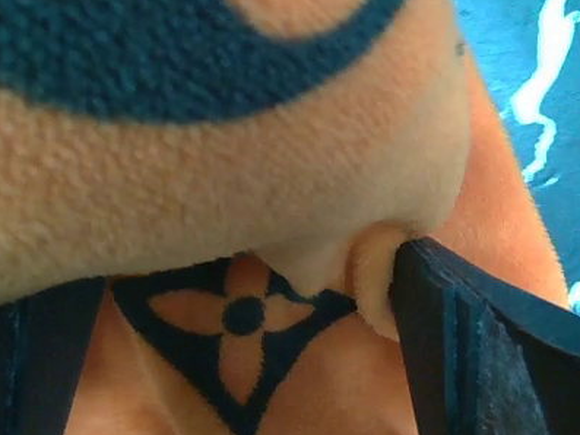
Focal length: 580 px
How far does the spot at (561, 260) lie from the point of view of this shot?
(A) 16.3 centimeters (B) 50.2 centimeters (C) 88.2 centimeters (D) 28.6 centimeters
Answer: A
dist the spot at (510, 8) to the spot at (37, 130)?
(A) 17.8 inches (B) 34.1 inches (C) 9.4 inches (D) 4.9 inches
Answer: D
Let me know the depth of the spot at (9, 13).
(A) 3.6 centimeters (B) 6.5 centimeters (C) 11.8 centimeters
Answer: B
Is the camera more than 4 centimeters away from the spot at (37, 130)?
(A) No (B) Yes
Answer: B
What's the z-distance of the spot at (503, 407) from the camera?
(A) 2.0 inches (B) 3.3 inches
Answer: B
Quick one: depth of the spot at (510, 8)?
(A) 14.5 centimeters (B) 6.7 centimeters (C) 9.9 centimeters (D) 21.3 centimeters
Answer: A
